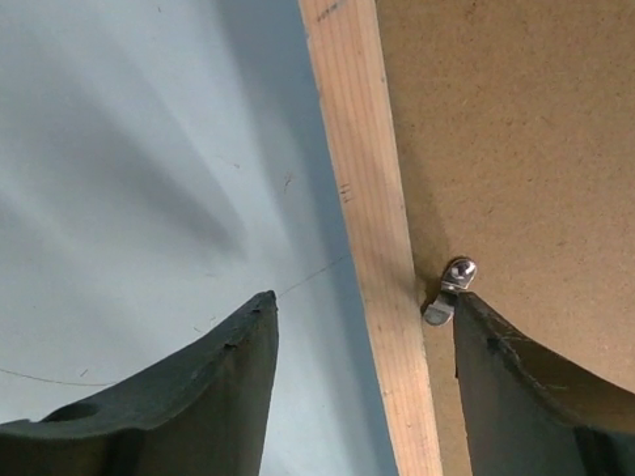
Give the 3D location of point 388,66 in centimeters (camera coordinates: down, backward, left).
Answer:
(-3.8, -12.2, -1.6)

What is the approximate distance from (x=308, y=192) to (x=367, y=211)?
0.074 feet

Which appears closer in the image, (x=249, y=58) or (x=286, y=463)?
(x=249, y=58)

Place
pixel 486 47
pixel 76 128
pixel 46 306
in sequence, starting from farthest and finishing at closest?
1. pixel 46 306
2. pixel 76 128
3. pixel 486 47

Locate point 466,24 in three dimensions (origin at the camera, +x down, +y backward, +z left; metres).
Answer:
(-0.046, -0.117, -0.032)

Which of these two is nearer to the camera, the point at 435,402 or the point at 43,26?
the point at 43,26

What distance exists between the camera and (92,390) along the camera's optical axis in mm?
191

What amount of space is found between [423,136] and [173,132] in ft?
0.20

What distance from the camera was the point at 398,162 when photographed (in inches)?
5.14

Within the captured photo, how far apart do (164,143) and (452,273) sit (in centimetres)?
8.1

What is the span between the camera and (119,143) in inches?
5.65

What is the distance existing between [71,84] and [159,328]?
75mm

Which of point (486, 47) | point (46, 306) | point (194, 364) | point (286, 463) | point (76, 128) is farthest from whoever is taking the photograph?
point (286, 463)

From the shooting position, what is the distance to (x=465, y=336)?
0.12 metres

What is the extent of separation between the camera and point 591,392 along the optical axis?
0.254ft

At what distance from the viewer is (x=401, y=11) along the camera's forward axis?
0.12 meters

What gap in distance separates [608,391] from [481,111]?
0.231 ft

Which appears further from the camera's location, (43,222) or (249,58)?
(43,222)

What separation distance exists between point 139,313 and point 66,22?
3.25 inches

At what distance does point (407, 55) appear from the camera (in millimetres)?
121

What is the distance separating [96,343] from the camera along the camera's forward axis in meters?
0.18

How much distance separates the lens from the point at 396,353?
0.507 ft

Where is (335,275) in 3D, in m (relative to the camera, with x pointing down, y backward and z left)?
(0.011, -0.163, -0.006)
